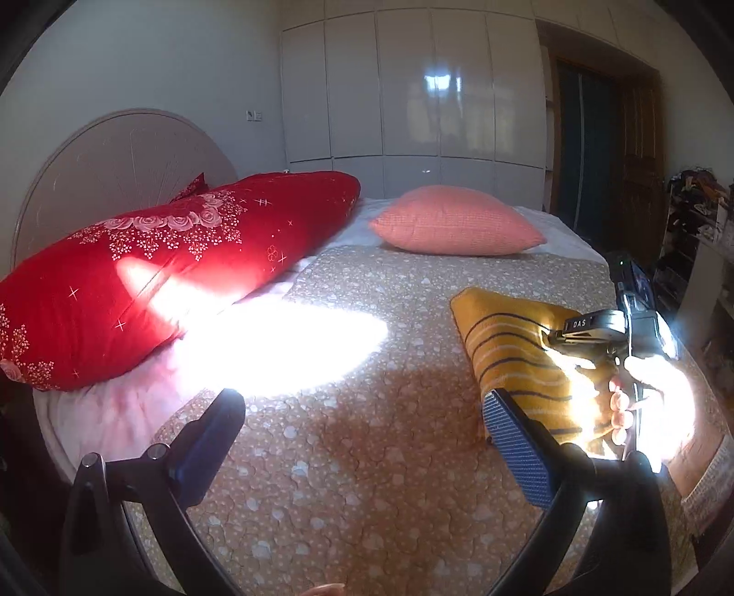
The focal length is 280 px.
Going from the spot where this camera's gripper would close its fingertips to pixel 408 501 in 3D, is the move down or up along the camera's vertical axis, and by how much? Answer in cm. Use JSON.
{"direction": "down", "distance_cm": 13.7}

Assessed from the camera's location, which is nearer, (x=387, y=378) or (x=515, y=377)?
(x=515, y=377)

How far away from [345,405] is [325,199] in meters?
0.671

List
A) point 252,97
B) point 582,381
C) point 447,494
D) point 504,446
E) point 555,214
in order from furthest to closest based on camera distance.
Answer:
point 555,214 → point 252,97 → point 582,381 → point 447,494 → point 504,446

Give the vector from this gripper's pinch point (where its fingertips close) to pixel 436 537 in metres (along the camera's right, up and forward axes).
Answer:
(0.059, -0.155, 0.040)

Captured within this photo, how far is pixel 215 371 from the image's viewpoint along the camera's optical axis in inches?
14.11

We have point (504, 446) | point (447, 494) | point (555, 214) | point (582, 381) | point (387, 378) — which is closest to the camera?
point (504, 446)

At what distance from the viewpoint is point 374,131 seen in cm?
186.7

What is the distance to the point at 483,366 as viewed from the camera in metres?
0.279

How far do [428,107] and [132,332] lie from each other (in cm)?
218.7

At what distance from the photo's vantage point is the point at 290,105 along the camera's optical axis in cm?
186.0

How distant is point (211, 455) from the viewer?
73mm

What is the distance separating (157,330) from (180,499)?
0.433 meters

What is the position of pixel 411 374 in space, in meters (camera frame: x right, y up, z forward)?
(0.059, -0.085, 0.347)

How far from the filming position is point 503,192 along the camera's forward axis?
6.048 feet

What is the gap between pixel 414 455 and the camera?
0.246 meters

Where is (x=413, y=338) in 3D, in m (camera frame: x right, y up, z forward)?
(0.072, -0.046, 0.410)

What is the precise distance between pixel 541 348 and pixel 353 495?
256 millimetres

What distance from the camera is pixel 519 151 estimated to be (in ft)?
5.394

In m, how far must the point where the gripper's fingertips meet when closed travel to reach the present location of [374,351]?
0.262

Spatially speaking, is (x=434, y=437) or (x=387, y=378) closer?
(x=434, y=437)

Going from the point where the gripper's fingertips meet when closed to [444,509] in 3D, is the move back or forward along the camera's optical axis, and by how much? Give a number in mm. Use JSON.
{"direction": "forward", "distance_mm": 62}

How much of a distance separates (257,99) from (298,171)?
759 millimetres

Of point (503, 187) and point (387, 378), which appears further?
point (503, 187)

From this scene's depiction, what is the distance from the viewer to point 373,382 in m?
0.342

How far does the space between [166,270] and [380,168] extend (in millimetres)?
1996

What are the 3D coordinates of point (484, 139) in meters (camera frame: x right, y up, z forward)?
(0.887, 1.236, 1.680)
